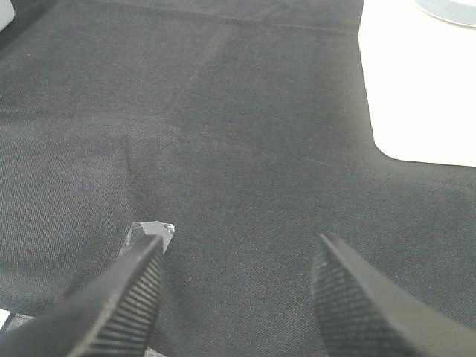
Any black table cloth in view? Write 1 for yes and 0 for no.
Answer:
1
